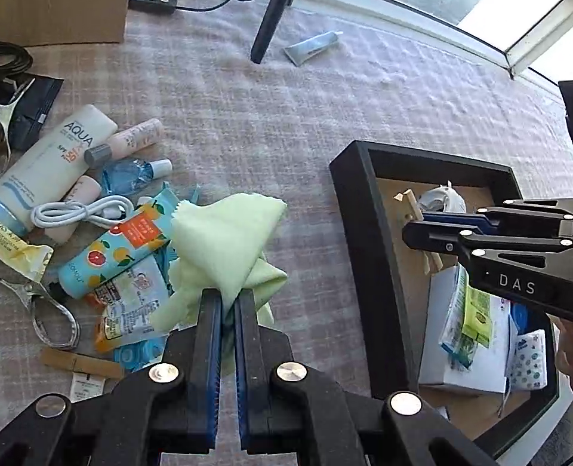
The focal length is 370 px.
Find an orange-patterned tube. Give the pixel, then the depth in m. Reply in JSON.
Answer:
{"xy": [115, 253], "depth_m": 0.227}

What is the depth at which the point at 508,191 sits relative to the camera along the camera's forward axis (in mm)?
481

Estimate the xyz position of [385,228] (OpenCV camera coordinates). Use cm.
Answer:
(8.6, -0.3, 31.0)

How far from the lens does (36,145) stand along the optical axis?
0.22 metres

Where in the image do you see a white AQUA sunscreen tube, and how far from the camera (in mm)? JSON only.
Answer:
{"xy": [49, 172], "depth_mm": 219}

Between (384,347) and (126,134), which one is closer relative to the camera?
(126,134)

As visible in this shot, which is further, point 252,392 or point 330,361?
point 330,361

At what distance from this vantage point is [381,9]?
1.777ft

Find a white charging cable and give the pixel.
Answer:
[82, 212]

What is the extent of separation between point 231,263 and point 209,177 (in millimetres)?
200

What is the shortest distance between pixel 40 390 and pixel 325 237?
269 mm

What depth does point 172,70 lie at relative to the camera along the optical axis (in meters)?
0.33

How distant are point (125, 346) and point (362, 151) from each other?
25.7cm

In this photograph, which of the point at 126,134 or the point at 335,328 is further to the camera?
the point at 335,328

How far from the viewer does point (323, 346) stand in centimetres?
30.2

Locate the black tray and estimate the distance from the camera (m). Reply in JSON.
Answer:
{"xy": [359, 229], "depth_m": 0.332}

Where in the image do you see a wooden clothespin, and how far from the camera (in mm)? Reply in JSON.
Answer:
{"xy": [79, 363], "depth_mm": 202}

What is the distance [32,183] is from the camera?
0.686ft

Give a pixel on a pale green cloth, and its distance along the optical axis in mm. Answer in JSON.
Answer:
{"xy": [228, 241], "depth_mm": 123}

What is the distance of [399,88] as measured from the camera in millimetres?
488

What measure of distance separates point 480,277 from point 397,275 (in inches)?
5.57

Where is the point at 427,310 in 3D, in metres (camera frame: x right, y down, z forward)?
(0.151, 0.084, 0.366)

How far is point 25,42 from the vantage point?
0.835ft
